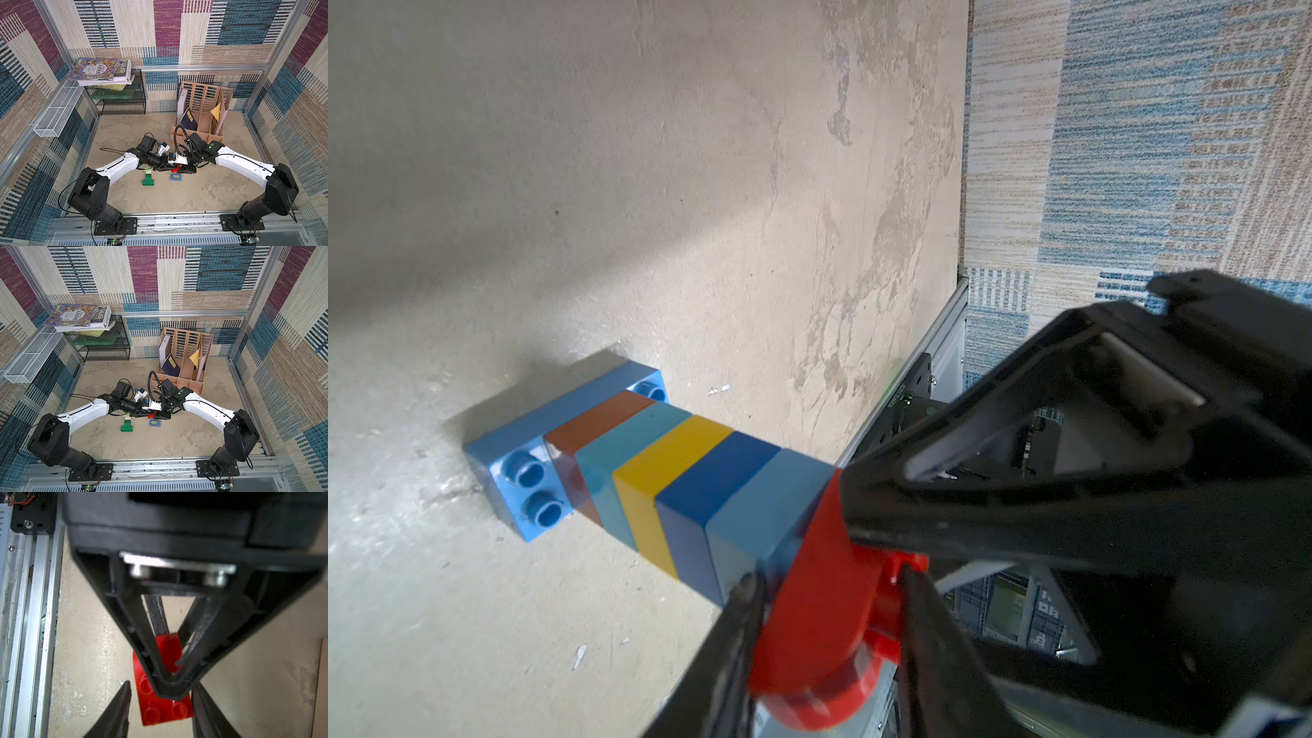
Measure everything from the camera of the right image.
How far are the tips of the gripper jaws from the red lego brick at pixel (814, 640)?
0.015 m.
